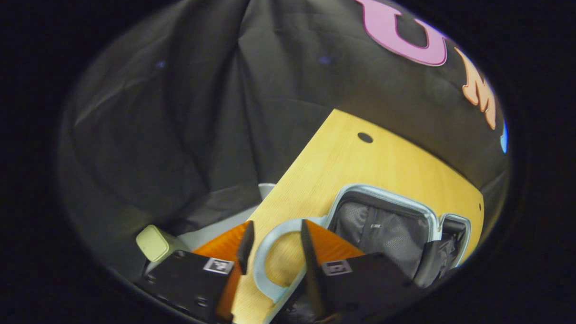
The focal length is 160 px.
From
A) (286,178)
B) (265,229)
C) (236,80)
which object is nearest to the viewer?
(265,229)

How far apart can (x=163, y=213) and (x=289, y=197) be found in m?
0.693

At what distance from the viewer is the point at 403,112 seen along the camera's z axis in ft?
1.169

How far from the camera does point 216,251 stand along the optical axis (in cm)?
7.5

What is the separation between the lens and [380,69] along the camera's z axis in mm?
294

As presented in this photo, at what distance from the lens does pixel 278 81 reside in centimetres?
48.0

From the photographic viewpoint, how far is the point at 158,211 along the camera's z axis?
48.5 centimetres

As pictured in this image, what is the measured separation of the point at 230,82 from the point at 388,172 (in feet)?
2.016

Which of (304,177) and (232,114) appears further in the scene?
(232,114)

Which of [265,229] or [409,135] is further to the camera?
[409,135]

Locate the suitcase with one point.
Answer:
(381, 226)

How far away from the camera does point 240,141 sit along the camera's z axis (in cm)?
66.8

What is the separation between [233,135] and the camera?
634mm

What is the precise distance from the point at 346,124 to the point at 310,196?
1.019 ft

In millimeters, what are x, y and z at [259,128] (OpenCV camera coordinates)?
(-125, -168, 657)

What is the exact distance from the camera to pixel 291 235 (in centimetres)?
19.7

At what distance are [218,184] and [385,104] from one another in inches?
32.42

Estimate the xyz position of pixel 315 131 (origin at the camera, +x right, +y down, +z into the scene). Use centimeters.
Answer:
(11.3, -14.2, 60.2)
